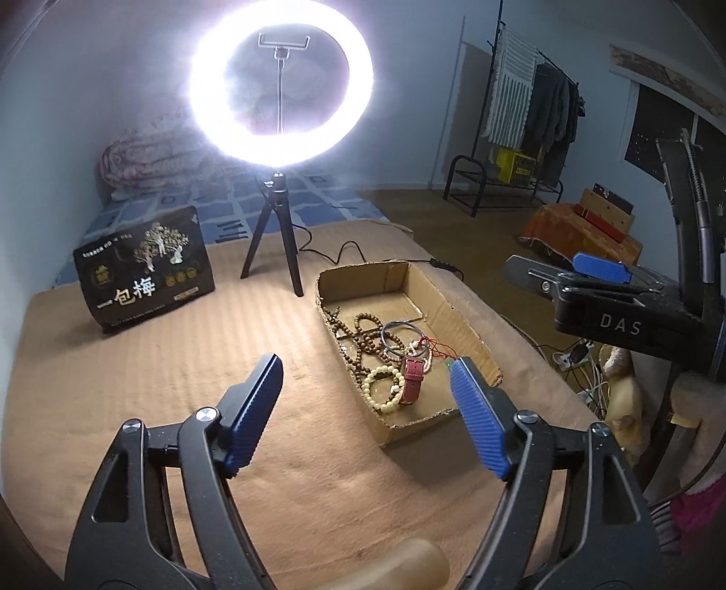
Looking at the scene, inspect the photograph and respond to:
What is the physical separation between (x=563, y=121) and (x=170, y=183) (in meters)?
2.68

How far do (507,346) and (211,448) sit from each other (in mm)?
476

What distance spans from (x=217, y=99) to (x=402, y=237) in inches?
21.13

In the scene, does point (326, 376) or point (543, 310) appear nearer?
point (326, 376)

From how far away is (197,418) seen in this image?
0.230 ft

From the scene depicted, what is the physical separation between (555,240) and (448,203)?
0.87 metres

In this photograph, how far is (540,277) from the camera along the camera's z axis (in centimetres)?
13.0

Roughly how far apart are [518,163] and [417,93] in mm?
977

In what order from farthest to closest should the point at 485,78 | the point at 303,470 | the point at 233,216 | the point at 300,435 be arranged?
the point at 485,78
the point at 233,216
the point at 300,435
the point at 303,470

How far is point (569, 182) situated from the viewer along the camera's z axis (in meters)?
2.27

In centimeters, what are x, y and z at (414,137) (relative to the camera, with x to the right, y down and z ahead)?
(38.6, -113.2, 189.7)

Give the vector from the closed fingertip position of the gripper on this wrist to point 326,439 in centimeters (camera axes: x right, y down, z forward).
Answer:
(-4.3, 13.9, 15.0)

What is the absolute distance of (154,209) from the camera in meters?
0.72

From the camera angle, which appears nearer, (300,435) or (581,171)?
(300,435)

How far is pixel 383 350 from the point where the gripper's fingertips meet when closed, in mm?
272

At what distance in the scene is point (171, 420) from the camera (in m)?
0.25

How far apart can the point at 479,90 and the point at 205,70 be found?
94.12 inches

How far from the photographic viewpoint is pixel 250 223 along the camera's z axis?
0.70 metres

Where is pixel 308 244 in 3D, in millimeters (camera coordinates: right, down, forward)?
(-124, -93, 612)

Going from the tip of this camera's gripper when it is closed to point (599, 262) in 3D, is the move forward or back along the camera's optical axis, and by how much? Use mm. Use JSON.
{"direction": "forward", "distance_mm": 44}

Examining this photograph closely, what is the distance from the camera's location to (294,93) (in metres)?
0.33

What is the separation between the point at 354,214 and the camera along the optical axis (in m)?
0.80

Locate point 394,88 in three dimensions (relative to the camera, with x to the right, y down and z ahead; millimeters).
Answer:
(212, -1369, 1576)

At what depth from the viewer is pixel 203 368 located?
12.83 inches

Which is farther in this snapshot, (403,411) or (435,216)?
(435,216)

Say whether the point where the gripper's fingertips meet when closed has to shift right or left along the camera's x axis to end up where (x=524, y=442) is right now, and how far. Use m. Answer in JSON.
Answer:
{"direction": "right", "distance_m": 0.049}

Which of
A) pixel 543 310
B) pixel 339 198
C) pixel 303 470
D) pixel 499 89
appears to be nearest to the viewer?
pixel 303 470
